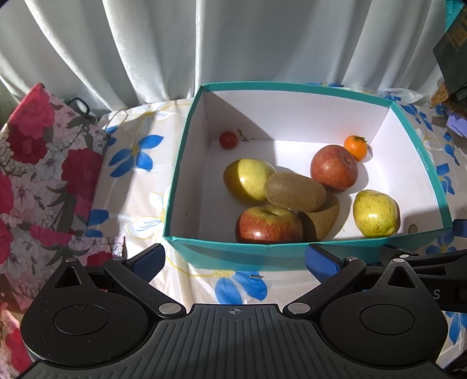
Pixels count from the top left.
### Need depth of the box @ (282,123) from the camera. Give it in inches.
12.3 inches.

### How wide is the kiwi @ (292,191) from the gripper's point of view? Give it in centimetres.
3.7 centimetres.

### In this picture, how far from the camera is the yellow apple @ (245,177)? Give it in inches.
9.6 inches.

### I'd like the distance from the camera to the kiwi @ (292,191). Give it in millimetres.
213 millimetres.

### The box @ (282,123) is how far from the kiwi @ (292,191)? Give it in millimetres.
144 millimetres.

